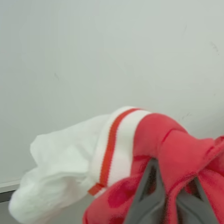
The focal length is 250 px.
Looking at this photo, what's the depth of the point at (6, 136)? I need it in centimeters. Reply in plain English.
Maybe 69.3 cm.
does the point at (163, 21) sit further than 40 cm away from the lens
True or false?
True.
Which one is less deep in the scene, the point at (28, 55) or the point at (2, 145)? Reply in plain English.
The point at (28, 55), by the look of it.
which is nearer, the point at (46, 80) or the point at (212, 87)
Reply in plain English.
The point at (46, 80), I think.
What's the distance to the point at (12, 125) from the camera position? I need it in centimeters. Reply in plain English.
It's 68.2 cm away.
